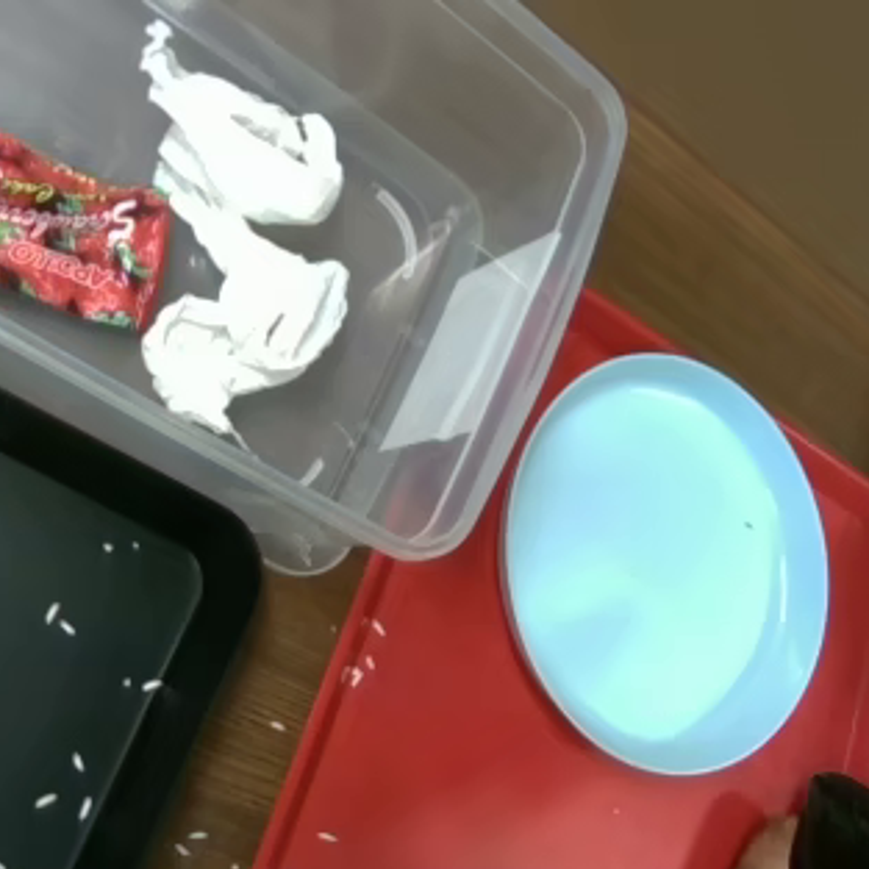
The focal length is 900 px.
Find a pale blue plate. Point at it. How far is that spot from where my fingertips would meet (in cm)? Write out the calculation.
Where the fingertips would meet: at (355, 822), depth ≈ 9.5 cm
Pale blue plate: at (662, 515), depth ≈ 41.8 cm
Forward = object depth − fingertip depth = 41.8 − 9.5 = 32.3 cm
Right of the fingertips ≈ 13.9 cm
Down from the fingertips ≈ -2.8 cm
Distance = √(forward² + right² + down²) = √(32.3² + 13.9² + (-2.8)²) = 35.3 cm
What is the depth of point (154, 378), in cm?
31.2
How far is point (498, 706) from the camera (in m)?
0.372
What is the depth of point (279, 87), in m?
0.365
